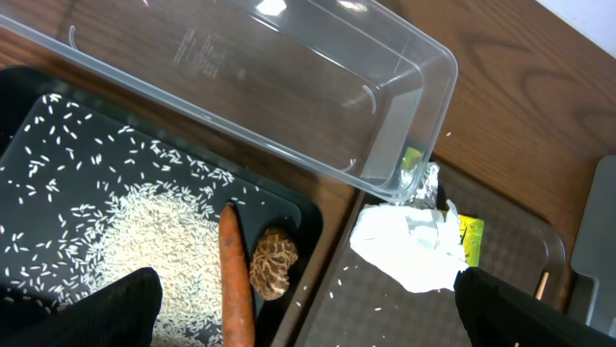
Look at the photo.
Prompt: Measure point <492, 33> to point <568, 121>, straight line.
(1) 29.2 centimetres
(2) 16.4 centimetres
(3) 52.1 centimetres
(4) 9.2 centimetres
Response: (2) 16.4 centimetres

Prompt: Estimate depth: point <492, 33>.
(1) 38.2 centimetres
(2) 10.2 centimetres
(3) 5.3 centimetres
(4) 19.7 centimetres
Response: (1) 38.2 centimetres

Prompt: which is nearer, point <568, 121> or point <378, 167>
(1) point <568, 121>
(2) point <378, 167>
Response: (2) point <378, 167>

Prompt: Between point <293, 61> and point <530, 156>, which is nearer the lens?
(1) point <293, 61>
(2) point <530, 156>
Response: (1) point <293, 61>

Prompt: How far is point <254, 37> from where the picture was taken?
(1) 58.3 centimetres
(2) 30.2 centimetres
Response: (2) 30.2 centimetres

Prompt: Distance of point <328, 193> relative to point <530, 156>?
(1) 7.9 centimetres
(2) 52.1 centimetres
(3) 27.7 centimetres
(4) 14.8 centimetres
Response: (3) 27.7 centimetres

